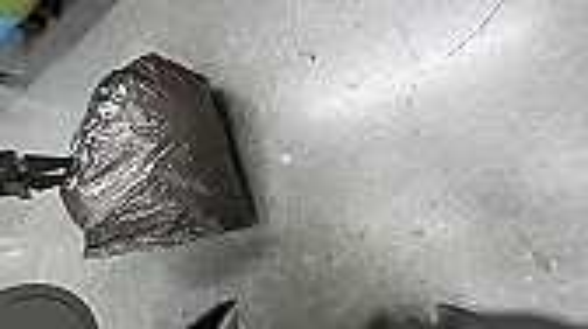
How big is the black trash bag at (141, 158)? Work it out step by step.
Real size ≈ 27.6 cm
Edge pixels: (114, 74), (170, 243)
Apparent size = sqrt((170 - 114)^2 + (243 - 74)^2) = 178 px
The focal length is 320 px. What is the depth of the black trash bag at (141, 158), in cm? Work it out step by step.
Distance from the camera = focal length * real size / apparent size = 320 * 27.6 / 178 = 49.6 cm
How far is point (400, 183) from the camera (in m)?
0.436
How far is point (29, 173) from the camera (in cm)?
47.4
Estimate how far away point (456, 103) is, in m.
0.404
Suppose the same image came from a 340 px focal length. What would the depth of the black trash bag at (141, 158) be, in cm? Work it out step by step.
Distance from the camera = focal length * real size / apparent size = 340 * 27.6 / 178 = 52.7 cm
